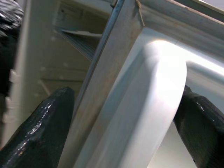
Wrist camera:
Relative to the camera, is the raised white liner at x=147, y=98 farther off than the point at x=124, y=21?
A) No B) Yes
A) No
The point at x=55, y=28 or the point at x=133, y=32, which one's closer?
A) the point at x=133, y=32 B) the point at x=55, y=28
A) the point at x=133, y=32
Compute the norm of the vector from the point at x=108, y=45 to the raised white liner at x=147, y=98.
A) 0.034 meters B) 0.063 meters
B) 0.063 meters
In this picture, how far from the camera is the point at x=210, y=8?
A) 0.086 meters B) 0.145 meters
A) 0.086 meters
